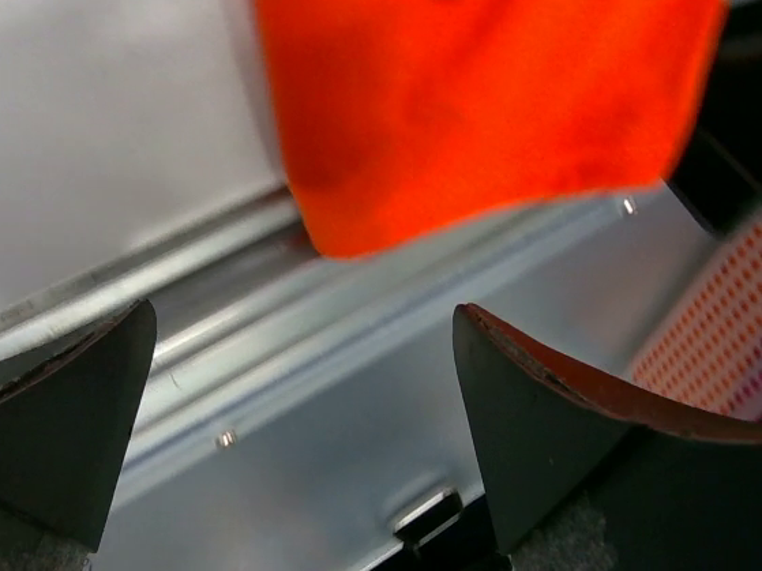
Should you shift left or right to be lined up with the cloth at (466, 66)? right
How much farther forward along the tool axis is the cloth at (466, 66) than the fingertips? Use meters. 0.055 meters
